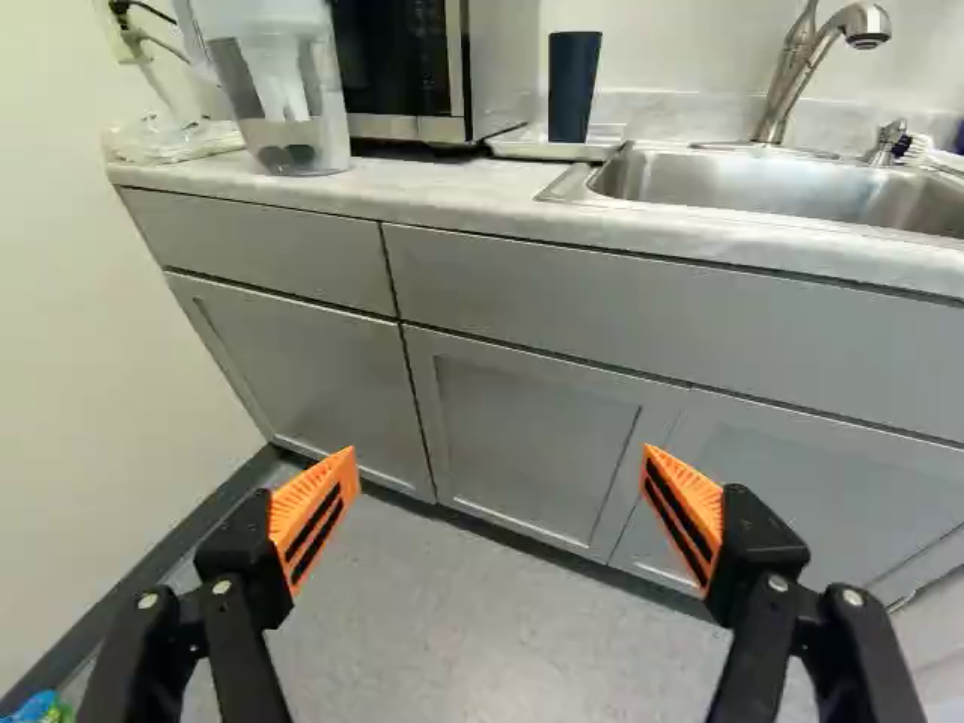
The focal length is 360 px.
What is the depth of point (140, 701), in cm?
7.8
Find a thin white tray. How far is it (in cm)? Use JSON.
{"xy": [546, 148], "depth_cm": 60.5}
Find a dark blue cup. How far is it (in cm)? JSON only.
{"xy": [573, 86], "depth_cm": 60.9}
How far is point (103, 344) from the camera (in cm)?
72.3
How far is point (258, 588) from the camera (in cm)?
11.0
